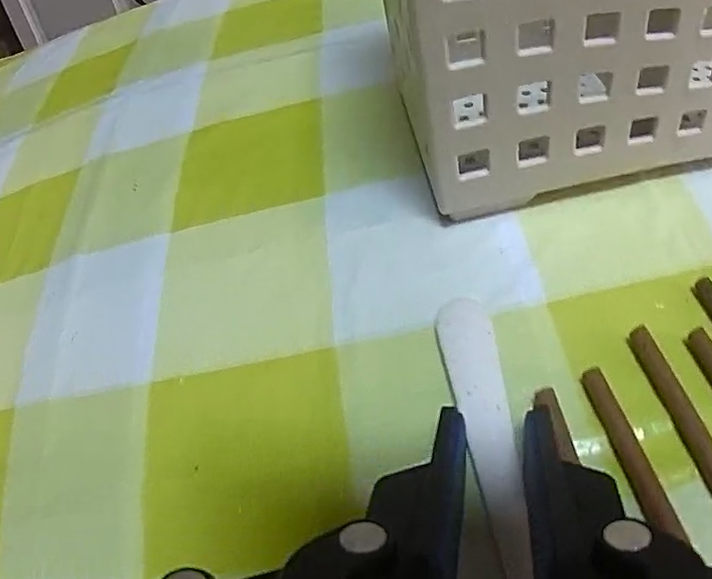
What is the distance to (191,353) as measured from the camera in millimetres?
163

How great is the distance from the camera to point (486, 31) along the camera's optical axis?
0.388 ft

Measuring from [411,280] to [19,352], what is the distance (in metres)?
0.139

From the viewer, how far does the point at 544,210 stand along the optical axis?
6.52 inches

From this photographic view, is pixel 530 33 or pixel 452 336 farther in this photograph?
pixel 452 336

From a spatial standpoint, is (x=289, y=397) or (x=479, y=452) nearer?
(x=479, y=452)

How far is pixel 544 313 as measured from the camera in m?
0.145

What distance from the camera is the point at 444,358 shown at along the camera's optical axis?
0.144 m

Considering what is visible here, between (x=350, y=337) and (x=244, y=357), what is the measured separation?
0.100ft

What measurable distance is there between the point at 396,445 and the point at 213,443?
48mm

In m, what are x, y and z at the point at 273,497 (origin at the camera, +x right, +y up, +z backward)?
(-0.021, -0.049, -0.132)

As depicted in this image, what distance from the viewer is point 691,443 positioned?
4.43 inches

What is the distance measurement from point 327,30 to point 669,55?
17.5 cm

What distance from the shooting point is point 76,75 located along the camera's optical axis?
0.301 meters

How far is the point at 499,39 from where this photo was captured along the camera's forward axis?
0.120m

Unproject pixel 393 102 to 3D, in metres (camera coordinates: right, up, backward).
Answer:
(0.012, 0.070, -0.212)

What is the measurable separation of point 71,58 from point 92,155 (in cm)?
13.4

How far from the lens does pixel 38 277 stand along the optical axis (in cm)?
20.0

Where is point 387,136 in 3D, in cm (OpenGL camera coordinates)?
(1.0, 5.3, -20.0)

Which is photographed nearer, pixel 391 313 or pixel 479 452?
pixel 479 452
